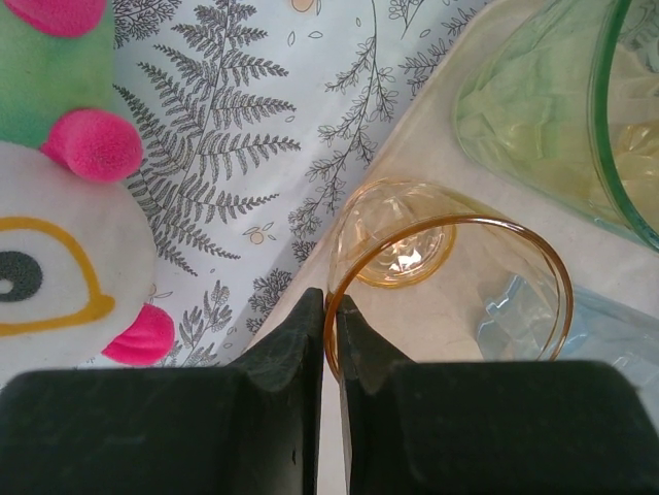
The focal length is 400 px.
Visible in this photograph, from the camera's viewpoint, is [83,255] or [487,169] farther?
[487,169]

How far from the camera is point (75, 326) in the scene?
17.0 centimetres

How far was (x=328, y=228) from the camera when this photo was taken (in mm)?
226

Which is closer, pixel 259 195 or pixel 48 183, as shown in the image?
pixel 48 183

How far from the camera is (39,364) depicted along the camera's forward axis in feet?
0.57

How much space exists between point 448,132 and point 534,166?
106mm

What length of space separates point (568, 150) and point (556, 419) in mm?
76

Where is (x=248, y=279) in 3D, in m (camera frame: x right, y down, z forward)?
(-0.045, 0.019, 0.237)

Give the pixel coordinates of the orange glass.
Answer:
(412, 248)

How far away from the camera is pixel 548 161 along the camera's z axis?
0.10 meters

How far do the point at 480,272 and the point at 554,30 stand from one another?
12.2 centimetres

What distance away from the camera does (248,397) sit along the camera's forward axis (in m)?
0.04

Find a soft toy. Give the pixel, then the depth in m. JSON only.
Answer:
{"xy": [41, 258], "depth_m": 0.158}

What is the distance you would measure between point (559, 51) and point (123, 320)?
0.19 meters

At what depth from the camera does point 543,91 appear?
9.7 cm

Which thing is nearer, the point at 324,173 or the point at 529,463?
the point at 529,463

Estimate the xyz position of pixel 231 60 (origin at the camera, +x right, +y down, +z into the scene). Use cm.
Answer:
(-4.8, -9.6, 20.5)

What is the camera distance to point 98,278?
169 mm

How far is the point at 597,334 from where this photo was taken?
0.23 m
